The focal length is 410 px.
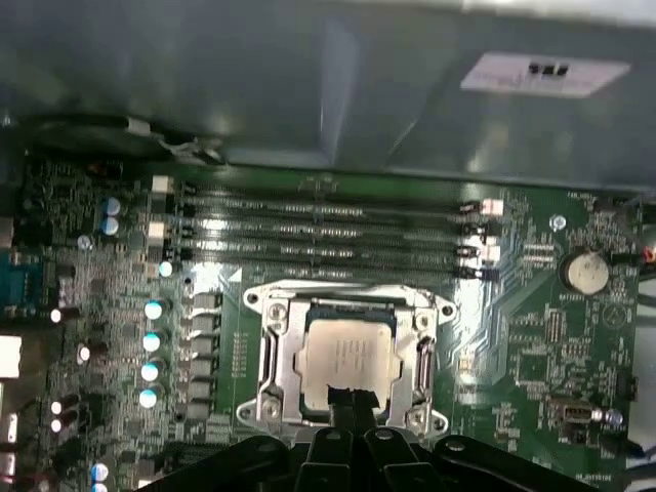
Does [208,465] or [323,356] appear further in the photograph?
[323,356]

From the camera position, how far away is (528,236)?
20.2cm

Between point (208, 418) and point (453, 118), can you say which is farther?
point (208, 418)

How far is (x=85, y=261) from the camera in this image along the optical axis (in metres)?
0.197

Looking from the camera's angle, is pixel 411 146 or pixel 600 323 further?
pixel 600 323

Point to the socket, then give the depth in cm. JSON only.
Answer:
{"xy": [342, 354], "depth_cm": 19.2}

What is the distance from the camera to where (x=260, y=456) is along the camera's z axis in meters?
0.102

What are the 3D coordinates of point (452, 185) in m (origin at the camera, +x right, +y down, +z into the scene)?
(0.062, -0.033, 0.198)

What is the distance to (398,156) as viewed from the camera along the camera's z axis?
0.168 metres

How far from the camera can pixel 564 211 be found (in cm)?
20.3

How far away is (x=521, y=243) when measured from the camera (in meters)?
0.202

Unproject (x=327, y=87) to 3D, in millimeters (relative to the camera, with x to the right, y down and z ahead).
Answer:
(0, -44, 108)

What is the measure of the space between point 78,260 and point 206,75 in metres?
0.136

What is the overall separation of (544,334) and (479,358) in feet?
0.116

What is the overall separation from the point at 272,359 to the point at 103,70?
0.136 meters

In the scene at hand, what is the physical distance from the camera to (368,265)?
199 millimetres

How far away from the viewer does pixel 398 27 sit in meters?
0.076

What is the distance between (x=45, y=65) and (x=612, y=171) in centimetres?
20.3
